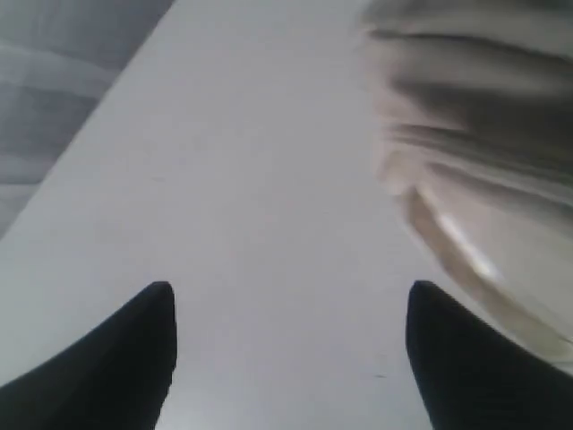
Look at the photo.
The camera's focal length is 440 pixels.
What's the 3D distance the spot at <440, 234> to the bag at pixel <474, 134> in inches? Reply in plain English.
Looks like 3.3 in.
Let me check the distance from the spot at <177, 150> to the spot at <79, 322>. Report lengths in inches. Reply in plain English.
Looks like 10.5 in.
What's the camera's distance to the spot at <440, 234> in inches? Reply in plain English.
It's about 13.0 in away.
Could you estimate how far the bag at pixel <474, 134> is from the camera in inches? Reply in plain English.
11.2 in, roughly.
